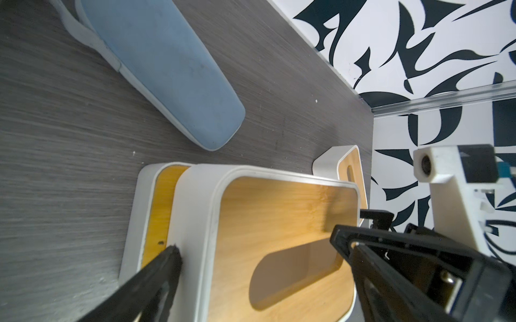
- Compute the distance between the fingertips and the yellow strip near column 167, row 179.
- 0.080 metres
